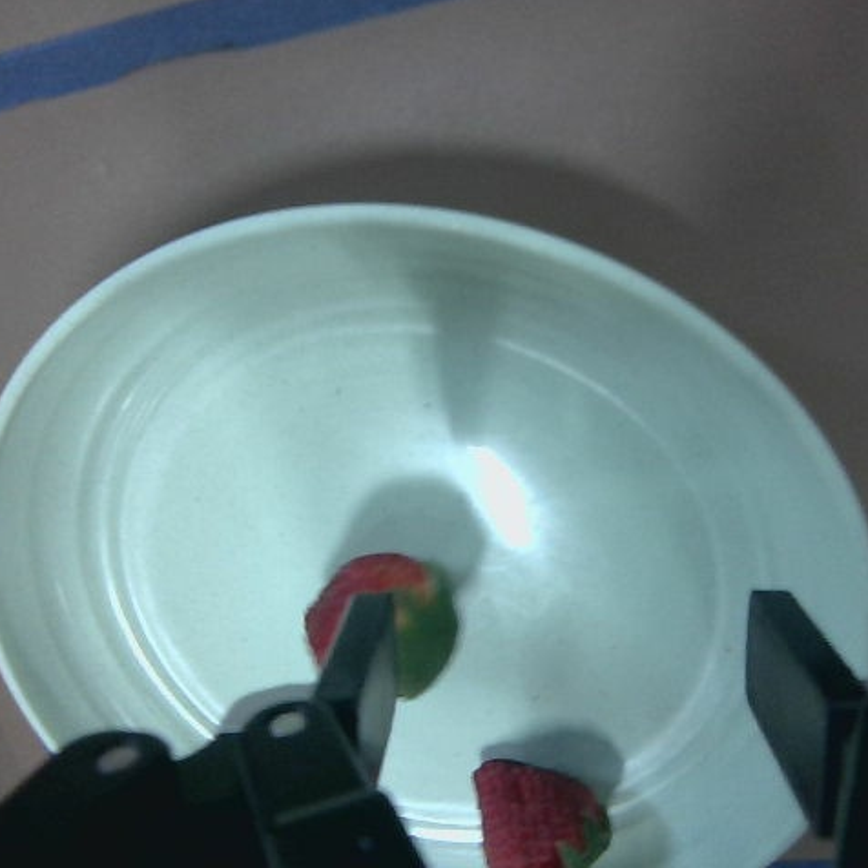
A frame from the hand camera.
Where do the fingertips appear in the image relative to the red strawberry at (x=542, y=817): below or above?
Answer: The fingertips appear above the red strawberry at (x=542, y=817) in the image.
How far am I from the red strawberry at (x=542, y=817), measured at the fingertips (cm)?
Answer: That's about 7.4 centimeters.
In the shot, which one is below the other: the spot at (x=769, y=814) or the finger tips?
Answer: The spot at (x=769, y=814) appears below the finger tips in the shot.
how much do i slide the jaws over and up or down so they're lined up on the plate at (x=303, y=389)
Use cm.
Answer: Correction is 5.6 centimeters to the left and 4.1 centimeters up.
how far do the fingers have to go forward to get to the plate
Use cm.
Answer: About 3.0 centimeters, forward only.
